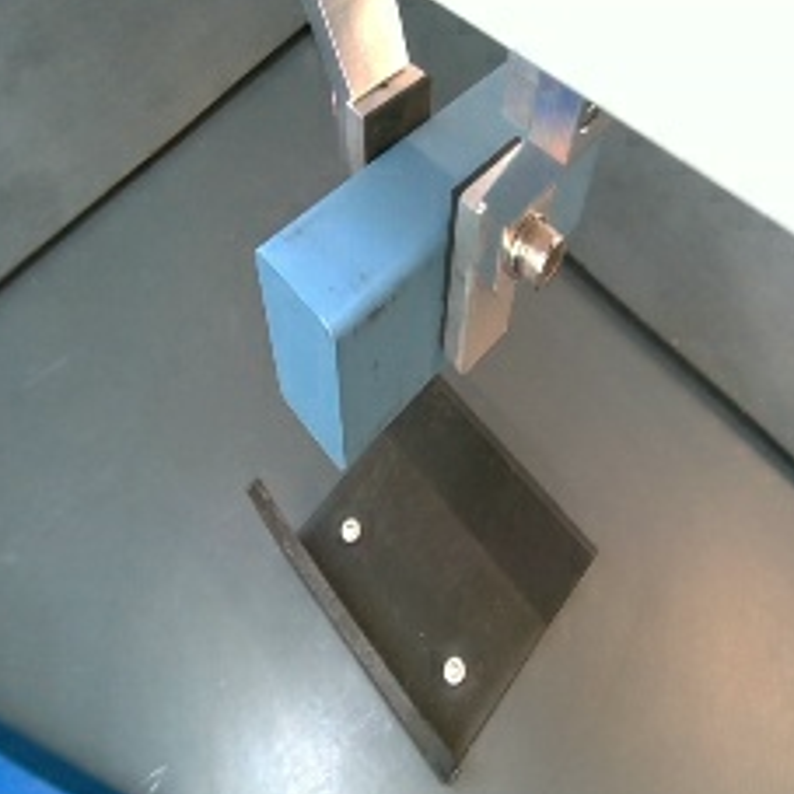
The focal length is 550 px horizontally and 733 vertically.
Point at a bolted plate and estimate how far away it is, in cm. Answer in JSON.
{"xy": [452, 554], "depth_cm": 28.9}
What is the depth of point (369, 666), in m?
0.224
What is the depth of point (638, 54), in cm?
6.6
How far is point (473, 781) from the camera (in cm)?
25.7
